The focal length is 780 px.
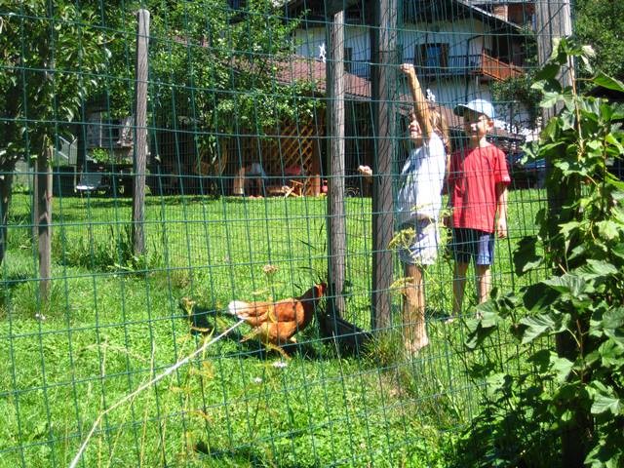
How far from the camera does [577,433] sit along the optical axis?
3258 mm

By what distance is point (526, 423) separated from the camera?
335cm

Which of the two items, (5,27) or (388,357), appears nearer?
(388,357)

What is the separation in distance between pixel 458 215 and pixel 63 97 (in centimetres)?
299

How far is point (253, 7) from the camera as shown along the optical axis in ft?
57.4

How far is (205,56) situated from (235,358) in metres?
1.97

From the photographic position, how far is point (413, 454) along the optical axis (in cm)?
372

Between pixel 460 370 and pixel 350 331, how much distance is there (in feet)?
3.85

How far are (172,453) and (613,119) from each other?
2.36 metres

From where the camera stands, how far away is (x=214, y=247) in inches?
308

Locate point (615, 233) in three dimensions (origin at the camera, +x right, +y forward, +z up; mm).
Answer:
(1123, 2881, 2)

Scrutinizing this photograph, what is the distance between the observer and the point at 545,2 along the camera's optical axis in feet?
12.5

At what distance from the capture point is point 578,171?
2.99m

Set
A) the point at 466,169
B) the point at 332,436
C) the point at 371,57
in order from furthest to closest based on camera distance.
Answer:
1. the point at 466,169
2. the point at 371,57
3. the point at 332,436

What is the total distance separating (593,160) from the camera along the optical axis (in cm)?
302

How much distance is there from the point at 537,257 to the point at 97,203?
15.0 ft

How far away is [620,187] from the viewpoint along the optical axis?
296cm

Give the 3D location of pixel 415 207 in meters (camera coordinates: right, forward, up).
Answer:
(0.50, 3.76, 0.13)

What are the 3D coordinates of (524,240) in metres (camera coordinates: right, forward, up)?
(0.88, 3.23, -0.03)

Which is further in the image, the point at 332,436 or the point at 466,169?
the point at 466,169

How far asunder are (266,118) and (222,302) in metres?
2.83

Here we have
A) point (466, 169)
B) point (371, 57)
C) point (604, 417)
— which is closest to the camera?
point (604, 417)

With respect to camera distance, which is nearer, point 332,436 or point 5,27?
point 332,436
